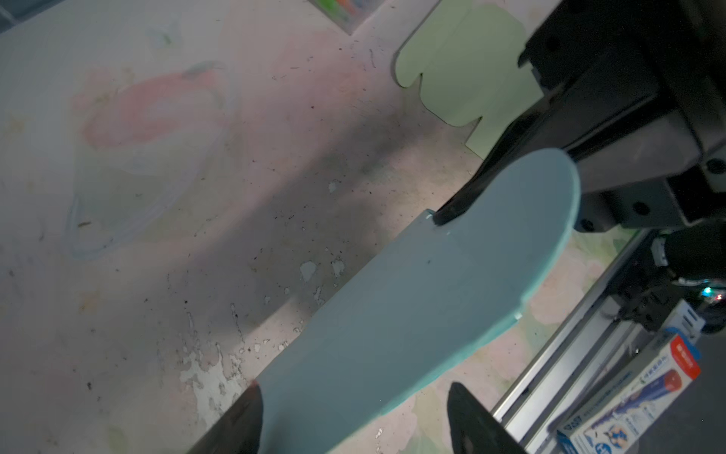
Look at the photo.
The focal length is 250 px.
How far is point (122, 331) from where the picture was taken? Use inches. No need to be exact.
It's about 11 inches away.
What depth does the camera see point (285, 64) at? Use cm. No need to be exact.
It's 35 centimetres away.
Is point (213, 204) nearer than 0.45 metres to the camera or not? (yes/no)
Yes
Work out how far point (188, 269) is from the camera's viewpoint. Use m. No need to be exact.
Estimated at 0.29 metres.
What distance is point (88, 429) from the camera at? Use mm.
252 millimetres from the camera.
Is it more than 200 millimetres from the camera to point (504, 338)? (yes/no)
Yes
